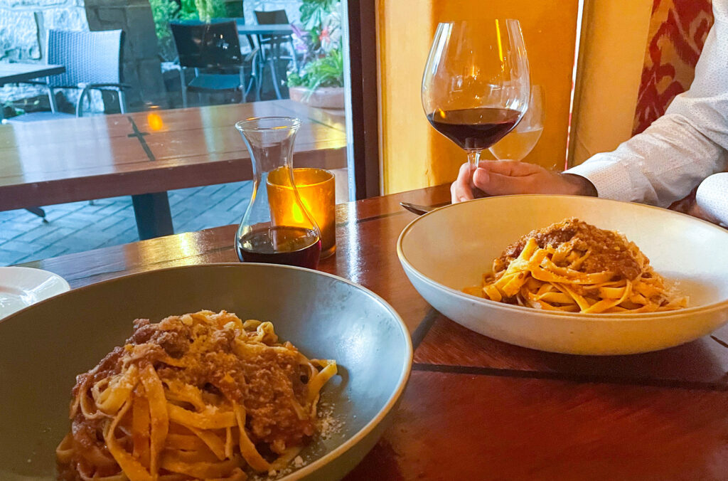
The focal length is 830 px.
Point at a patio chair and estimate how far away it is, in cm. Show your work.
Location: (80, 73)
Edges: (26, 209), (103, 31)
Size in the image = √((103 - 26)² + (209 - 31)²) = 194 px
Actual size ≈ 95.0 cm
Depth = focal length · actual size / size in the image = 830 · 95.0 / 194 = 406.4 cm
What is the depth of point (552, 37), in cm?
245.8
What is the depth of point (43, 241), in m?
4.149
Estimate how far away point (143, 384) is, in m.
1.046
